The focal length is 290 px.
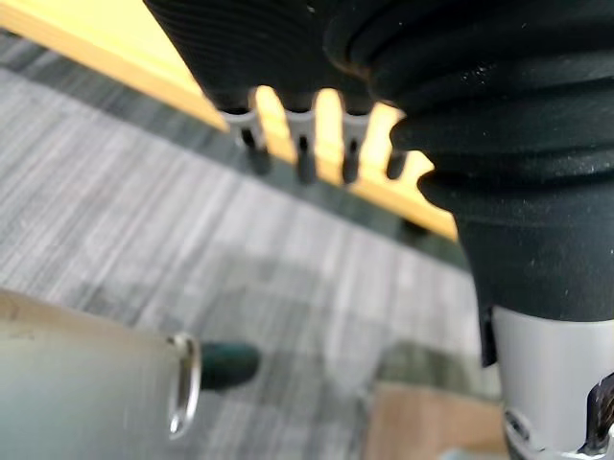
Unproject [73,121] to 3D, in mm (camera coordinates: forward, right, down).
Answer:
(477, -399, -195)

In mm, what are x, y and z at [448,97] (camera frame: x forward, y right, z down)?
(57, 26, -28)

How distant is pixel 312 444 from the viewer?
41.5cm

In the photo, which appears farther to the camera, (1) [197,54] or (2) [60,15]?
(2) [60,15]

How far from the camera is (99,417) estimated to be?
0.12m

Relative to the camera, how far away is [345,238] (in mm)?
558

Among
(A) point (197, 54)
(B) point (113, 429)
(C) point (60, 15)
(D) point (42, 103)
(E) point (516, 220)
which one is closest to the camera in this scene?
(E) point (516, 220)

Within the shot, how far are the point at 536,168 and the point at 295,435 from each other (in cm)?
46.8

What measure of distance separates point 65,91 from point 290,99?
600 millimetres

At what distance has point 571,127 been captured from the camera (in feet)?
0.15

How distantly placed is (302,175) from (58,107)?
55.2cm

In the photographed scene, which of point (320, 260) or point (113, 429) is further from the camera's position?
point (320, 260)

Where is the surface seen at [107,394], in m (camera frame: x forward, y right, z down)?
(0.126, -0.090, 0.068)

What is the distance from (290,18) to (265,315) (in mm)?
435

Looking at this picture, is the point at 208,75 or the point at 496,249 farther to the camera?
the point at 208,75

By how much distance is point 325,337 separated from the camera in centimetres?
47.8

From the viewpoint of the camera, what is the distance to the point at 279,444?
403 millimetres

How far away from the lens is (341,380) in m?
0.46

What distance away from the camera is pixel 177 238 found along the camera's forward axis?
46.0cm

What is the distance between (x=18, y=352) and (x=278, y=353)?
14.95 inches

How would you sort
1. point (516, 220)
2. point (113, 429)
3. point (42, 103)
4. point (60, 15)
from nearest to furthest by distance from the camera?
point (516, 220) → point (113, 429) → point (60, 15) → point (42, 103)

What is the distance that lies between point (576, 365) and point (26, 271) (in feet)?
1.79

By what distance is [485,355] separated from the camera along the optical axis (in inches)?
3.52
